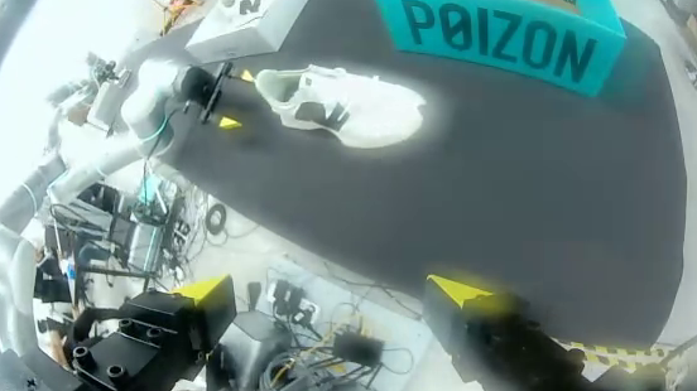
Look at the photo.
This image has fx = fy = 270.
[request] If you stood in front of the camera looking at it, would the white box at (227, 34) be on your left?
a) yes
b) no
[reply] b
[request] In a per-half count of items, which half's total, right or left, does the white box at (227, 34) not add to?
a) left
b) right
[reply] b
